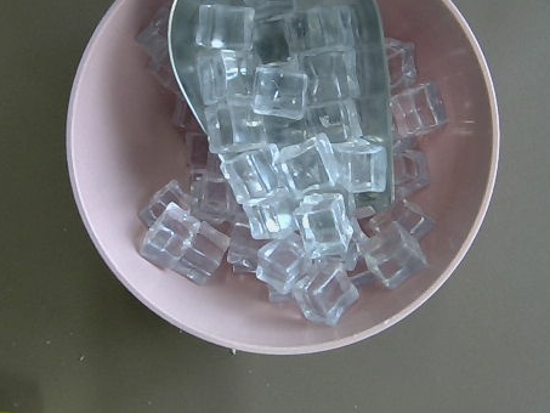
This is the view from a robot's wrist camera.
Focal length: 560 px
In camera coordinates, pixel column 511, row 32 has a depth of 14 in.
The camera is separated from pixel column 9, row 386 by 15 in.
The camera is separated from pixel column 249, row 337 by 11 in.
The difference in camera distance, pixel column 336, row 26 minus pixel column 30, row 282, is -4 in.
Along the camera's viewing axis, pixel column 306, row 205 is 11 in out.
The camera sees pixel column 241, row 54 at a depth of 11 in.
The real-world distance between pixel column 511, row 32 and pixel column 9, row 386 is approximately 15 in.
